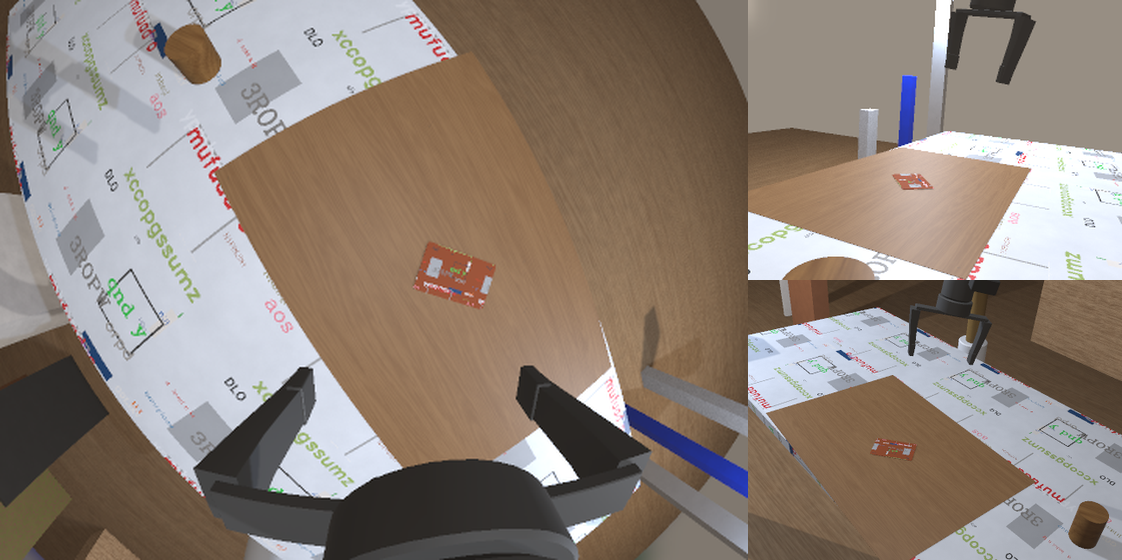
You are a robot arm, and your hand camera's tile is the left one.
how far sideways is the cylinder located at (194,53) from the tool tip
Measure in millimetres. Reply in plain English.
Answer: Taken left-right from the claw, the cylinder located at (194,53) is located 212 millimetres left.
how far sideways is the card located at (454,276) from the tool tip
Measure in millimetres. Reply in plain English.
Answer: Taken left-right from the claw, the card located at (454,276) is located 54 millimetres right.
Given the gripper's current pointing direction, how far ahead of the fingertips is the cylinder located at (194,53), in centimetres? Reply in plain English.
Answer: In the pointing direction, the distance still to close between the jaws and the cylinder located at (194,53) is 11.0 centimetres.
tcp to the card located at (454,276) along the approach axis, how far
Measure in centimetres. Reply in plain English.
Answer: Depth-wise, along the approach, the card located at (454,276) lies in front of the fingers by 19.9 centimetres.
